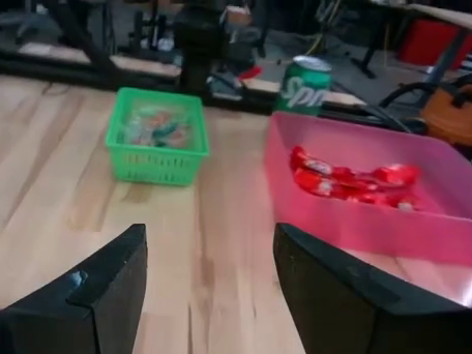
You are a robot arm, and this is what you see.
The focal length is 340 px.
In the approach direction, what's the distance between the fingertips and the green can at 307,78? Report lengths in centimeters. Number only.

38.2

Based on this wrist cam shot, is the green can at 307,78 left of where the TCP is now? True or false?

false

